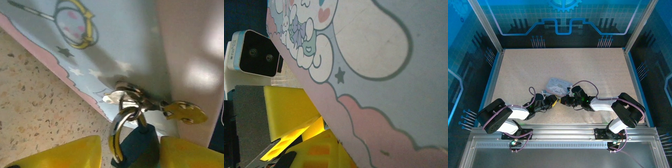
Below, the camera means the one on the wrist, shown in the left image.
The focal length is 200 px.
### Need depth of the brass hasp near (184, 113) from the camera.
77 millimetres

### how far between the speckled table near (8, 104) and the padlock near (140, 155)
62 millimetres

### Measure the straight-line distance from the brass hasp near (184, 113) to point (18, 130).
78 millimetres

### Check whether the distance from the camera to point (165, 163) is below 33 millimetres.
no

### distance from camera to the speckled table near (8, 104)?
93 millimetres

